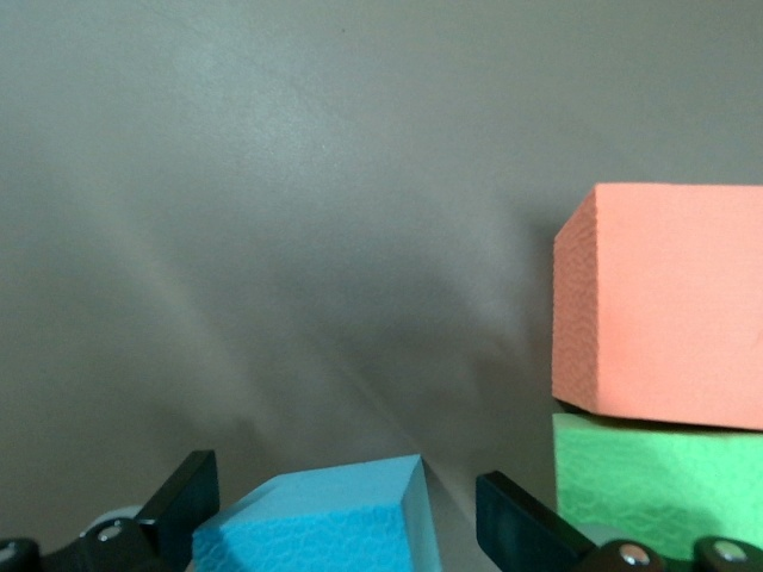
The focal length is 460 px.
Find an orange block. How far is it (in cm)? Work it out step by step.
Location: (658, 262)
Endpoints: (656, 420), (661, 184)
Span in the image = √((661 − 656)² + (420 − 184)²) = 236 px
Actual span ≈ 5.8 cm
Depth = focal length × actual span / span in the image = 460 × 5.8 / 236 = 11.3 cm
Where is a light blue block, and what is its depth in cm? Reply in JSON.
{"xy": [359, 517], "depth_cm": 11.1}
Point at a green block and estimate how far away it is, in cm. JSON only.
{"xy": [671, 485], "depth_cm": 11.1}
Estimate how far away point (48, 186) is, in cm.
22.3
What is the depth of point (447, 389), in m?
0.175
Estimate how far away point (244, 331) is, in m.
0.193
